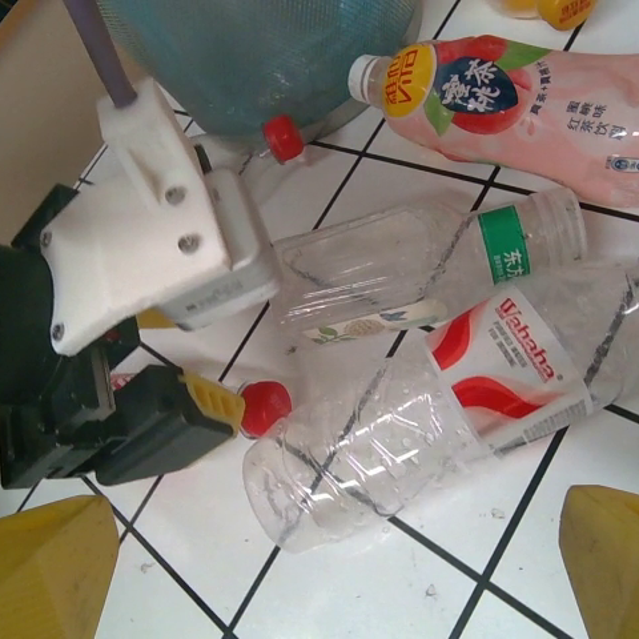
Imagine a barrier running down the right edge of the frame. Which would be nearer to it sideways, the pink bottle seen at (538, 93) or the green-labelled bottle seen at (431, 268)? the pink bottle
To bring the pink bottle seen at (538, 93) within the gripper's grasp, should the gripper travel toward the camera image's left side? no
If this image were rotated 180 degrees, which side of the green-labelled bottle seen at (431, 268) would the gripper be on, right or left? right
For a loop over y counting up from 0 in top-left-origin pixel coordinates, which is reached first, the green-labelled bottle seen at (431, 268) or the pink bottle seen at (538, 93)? the pink bottle
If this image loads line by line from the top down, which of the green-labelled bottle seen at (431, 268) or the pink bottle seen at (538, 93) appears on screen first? the pink bottle
